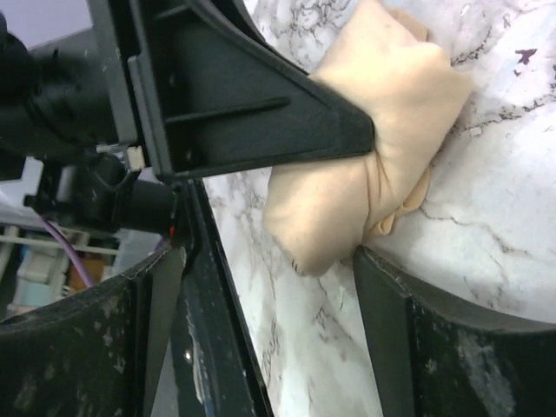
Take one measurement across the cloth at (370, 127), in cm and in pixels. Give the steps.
Actual size ≈ 12.1 cm
Edge pixels: (307, 274), (417, 22)
Size in the image = √((417 - 307)² + (274 - 22)²) = 275 px
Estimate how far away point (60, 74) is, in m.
0.16
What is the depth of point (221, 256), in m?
0.32
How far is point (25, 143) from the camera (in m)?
0.18
